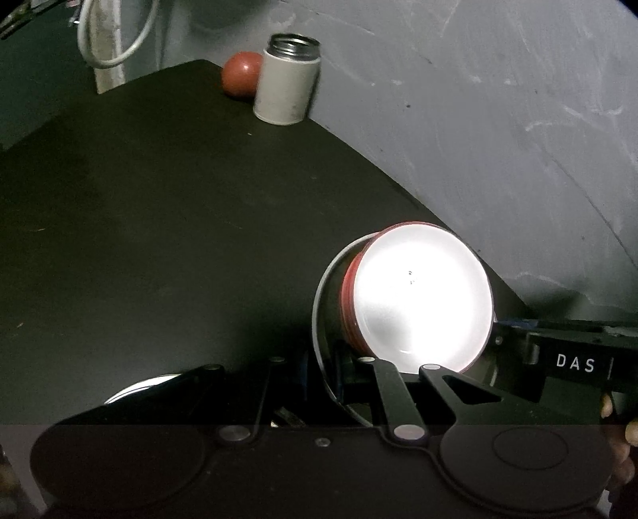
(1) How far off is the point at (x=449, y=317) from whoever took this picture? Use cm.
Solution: 16.1
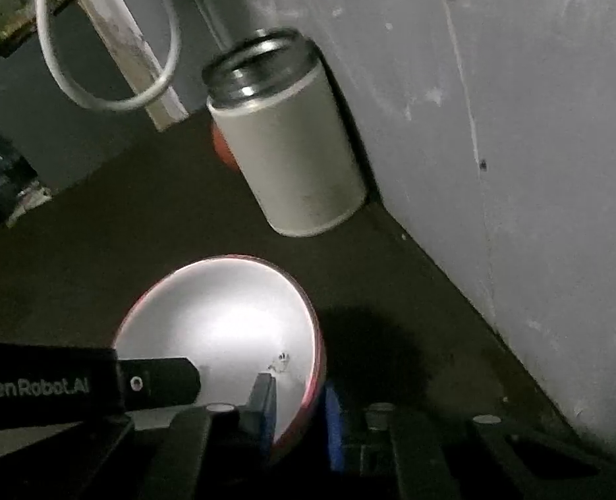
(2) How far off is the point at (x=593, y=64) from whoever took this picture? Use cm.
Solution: 8.0
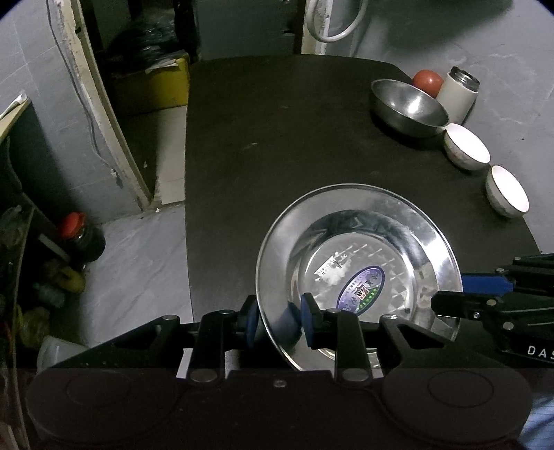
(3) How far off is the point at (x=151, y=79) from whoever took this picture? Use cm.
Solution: 126.5
